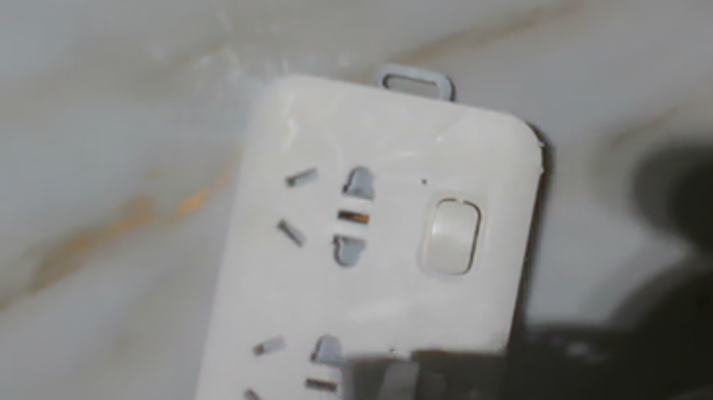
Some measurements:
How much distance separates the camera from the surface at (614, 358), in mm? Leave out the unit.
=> 239
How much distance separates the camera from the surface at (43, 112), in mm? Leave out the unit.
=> 259
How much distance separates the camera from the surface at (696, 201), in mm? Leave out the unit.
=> 235
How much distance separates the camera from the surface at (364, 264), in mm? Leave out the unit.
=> 218
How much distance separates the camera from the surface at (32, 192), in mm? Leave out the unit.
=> 260
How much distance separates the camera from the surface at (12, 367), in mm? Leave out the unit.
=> 261
